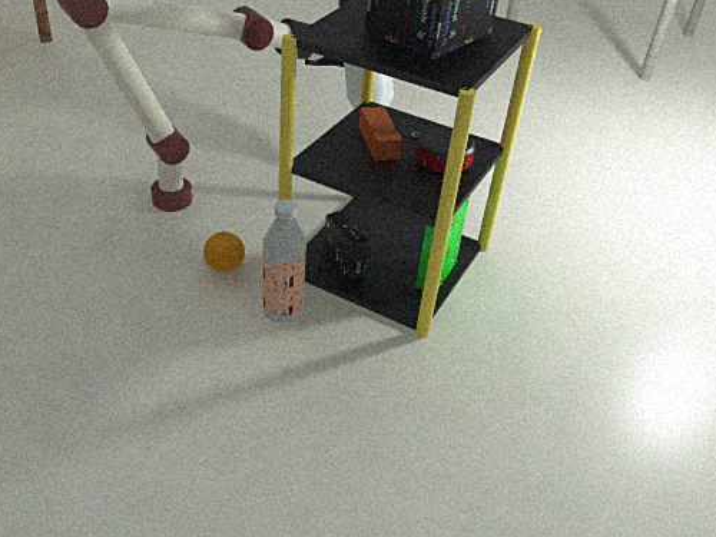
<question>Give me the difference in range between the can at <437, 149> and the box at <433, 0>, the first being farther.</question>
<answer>18.4 cm</answer>
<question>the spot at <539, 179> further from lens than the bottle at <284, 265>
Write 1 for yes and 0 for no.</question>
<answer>1</answer>
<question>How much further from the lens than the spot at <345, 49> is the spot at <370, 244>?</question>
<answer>32.9 cm</answer>
